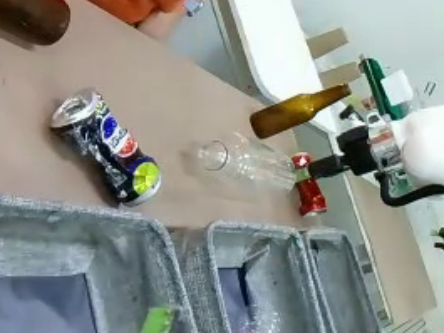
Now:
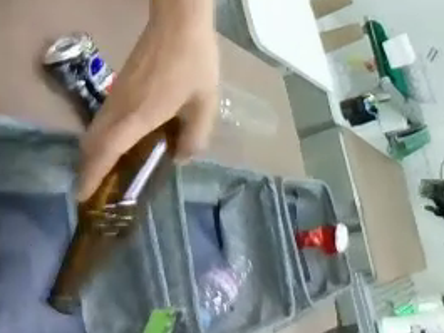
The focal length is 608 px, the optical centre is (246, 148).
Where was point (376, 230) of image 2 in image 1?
[387, 272]
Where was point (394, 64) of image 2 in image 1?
[393, 101]
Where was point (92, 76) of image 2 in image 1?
[106, 138]
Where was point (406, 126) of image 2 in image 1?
hidden
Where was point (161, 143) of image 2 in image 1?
moved
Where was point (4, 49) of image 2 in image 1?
[7, 114]
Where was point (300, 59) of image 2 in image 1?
hidden
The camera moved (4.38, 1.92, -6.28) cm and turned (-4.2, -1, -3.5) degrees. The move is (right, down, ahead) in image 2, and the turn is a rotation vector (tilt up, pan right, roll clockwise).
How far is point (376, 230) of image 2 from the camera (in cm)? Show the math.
In image 1: (387, 272)
Lens distortion: too large to triangulate
Depth by eye ≈ 228.6 cm
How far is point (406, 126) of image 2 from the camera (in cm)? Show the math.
In image 1: hidden, so can't triangulate
Depth by eye ≈ 304.5 cm
